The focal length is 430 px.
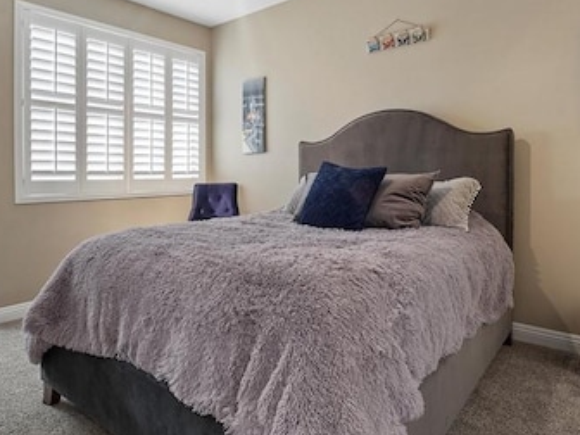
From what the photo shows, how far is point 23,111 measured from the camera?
3314 millimetres

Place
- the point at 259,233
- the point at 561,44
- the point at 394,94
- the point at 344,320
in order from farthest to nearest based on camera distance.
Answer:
the point at 394,94, the point at 561,44, the point at 259,233, the point at 344,320

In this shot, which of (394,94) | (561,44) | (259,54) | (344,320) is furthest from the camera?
(259,54)

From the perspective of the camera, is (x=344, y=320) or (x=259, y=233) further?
(x=259, y=233)

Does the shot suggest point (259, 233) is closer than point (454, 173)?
Yes

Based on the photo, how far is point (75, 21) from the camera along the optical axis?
11.6 feet

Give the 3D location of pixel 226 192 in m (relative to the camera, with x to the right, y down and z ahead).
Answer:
(-0.63, -0.27, 4.23)

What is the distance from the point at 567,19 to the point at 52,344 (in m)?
3.40

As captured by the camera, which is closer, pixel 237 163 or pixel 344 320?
pixel 344 320

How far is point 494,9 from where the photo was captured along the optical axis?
2.87m

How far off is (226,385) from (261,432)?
0.17 metres

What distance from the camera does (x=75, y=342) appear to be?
1.91m

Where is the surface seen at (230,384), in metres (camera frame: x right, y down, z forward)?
(-0.18, 0.47, 1.30)

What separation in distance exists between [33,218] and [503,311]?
137 inches

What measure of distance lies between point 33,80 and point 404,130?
2982 mm

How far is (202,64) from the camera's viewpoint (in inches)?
183

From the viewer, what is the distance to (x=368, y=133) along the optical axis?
3.43 m

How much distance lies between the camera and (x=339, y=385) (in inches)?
44.4

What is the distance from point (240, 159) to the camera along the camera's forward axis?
4.58 metres

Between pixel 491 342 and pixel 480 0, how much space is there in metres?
2.25

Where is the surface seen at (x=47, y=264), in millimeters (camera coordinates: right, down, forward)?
(-2017, 374, 3588)

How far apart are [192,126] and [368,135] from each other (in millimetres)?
2130

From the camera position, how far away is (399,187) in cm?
266
